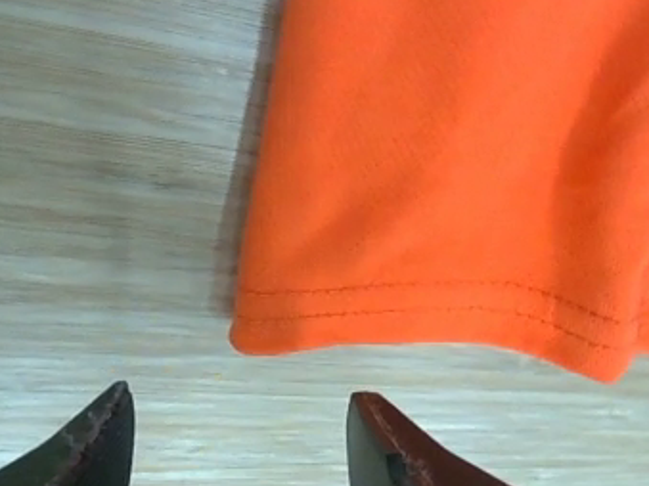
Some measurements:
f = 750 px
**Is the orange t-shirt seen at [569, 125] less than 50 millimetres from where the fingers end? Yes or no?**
no

